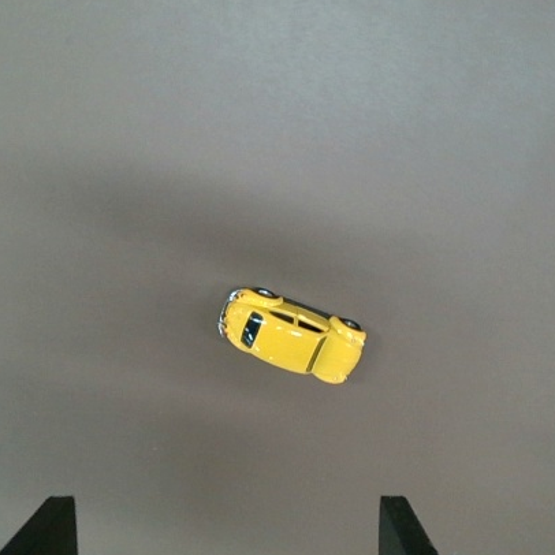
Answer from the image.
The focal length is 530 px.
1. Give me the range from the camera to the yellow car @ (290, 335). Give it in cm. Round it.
around 37 centimeters
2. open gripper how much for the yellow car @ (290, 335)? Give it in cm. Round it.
around 5 centimeters
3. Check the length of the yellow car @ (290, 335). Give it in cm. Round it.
around 11 centimeters
